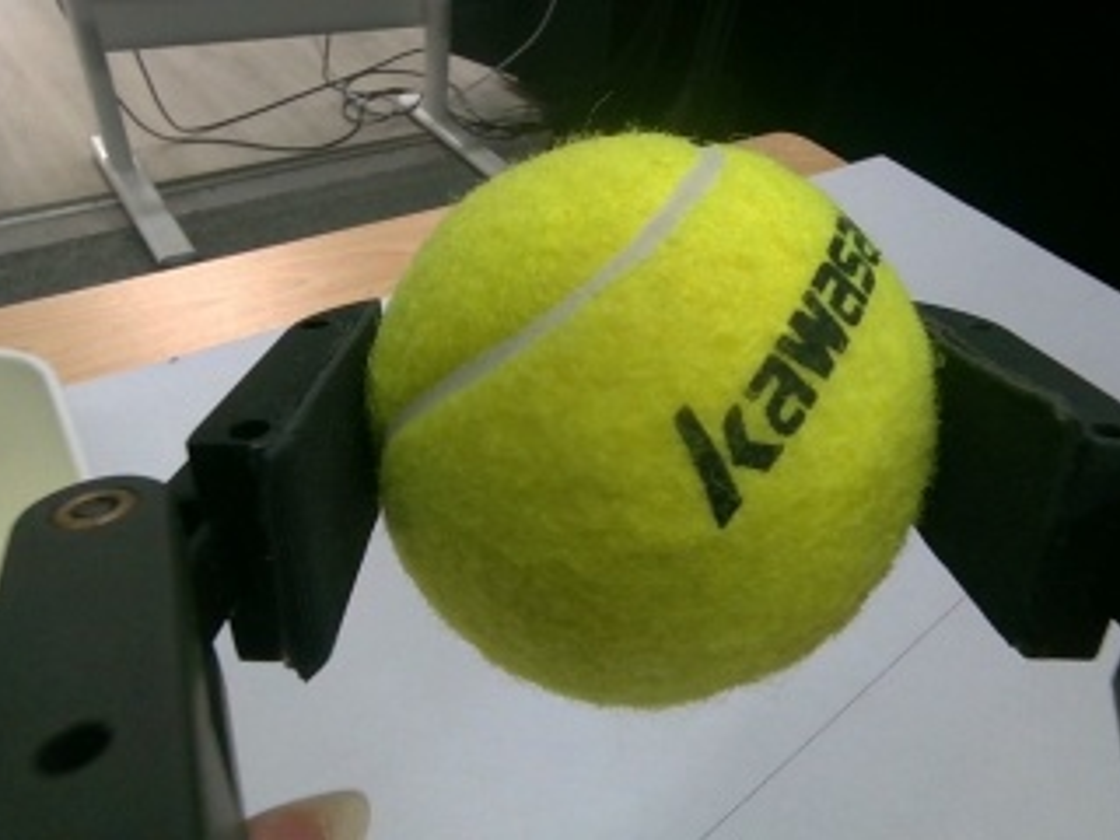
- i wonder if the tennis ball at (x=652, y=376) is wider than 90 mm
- No
